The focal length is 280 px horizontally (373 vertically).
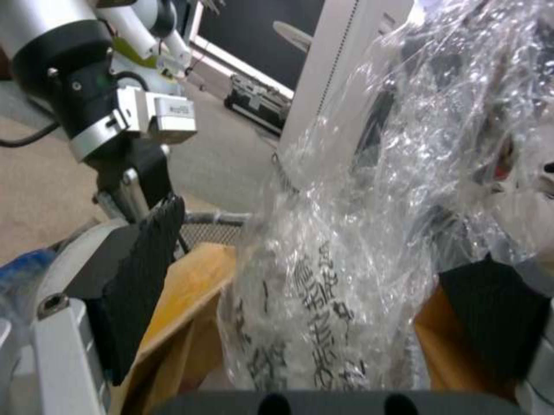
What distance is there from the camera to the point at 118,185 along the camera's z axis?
0.220 meters

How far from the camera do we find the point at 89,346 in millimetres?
69

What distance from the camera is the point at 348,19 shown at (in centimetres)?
141.3

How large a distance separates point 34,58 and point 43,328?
0.199 m

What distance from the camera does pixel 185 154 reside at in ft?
4.564

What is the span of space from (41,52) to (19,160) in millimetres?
813

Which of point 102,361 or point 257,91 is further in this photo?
point 257,91

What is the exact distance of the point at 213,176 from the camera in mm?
1338

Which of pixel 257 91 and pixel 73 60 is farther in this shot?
pixel 257 91

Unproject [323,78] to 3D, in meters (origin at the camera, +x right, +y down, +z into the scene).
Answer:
(0.247, -0.528, 1.518)

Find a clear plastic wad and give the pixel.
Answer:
(369, 231)

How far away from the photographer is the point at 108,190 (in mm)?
228

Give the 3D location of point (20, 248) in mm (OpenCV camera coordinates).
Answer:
(-526, 61, 571)

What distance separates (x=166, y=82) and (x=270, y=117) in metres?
1.811

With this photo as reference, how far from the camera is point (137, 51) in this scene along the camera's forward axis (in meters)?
1.019

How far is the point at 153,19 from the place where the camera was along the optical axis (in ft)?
3.640

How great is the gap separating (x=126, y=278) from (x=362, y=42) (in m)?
1.530

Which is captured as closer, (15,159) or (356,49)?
(15,159)
